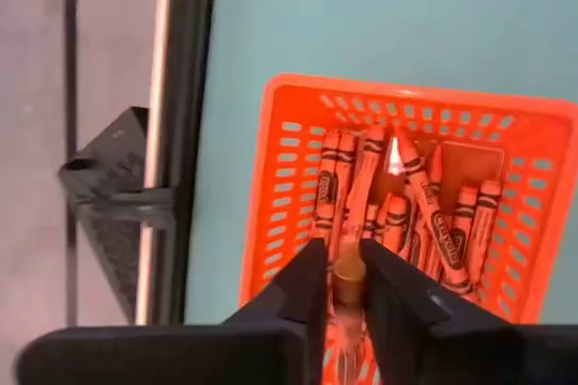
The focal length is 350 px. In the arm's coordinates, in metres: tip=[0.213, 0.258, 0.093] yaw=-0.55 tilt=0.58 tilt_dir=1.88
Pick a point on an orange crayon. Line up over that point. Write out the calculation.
Orange crayon: at (394, 230)
Going straight down, the gripper lands at: (386, 239)
Error right in the picture: about 0.003 m
Error up in the picture: about 0.004 m
Picture right, in the arm's axes = (cos(yaw), sin(yaw)) = (cos(-0.55), sin(-0.55)) = (0.853, -0.523)
Picture up, in the arm's axes = (-sin(yaw), cos(yaw)) = (0.523, 0.853)
Move = error right * picture right + error up * picture up = 0.003 * (0.853, -0.523) + 0.004 * (0.523, 0.853) = (0.005, 0.002) m
Target = tip + move = (0.213, 0.258) + (0.005, 0.002) = (0.218, 0.260) m
Length of the move = sqrt(0.005^2 + 0.002^2) = 0.005 m
Lined up to begin with (within 0.02 m)? 0.005 < 0.02, so yes
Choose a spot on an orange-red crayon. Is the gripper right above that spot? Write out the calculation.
Orange-red crayon: at (486, 202)
Going straight down, the gripper lands at: (386, 239)
Error right in the picture: about 0.041 m
Error up in the picture: about 0.016 m
Picture right, in the arm's axes = (cos(yaw), sin(yaw)) = (cos(-0.55), sin(-0.55)) = (0.853, -0.523)
Picture up, in the arm's axes = (-sin(yaw), cos(yaw)) = (0.523, 0.853)
Move = error right * picture right + error up * picture up = 0.041 * (0.853, -0.523) + 0.016 * (0.523, 0.853) = (0.043, -0.008) m
Target = tip + move = (0.213, 0.258) + (0.043, -0.008) = (0.256, 0.250) m
Length of the move = sqrt(0.043^2 + (-0.008)^2) = 0.044 m
Lined up (within 0.02 m)? 0.044 >= 0.02, so no
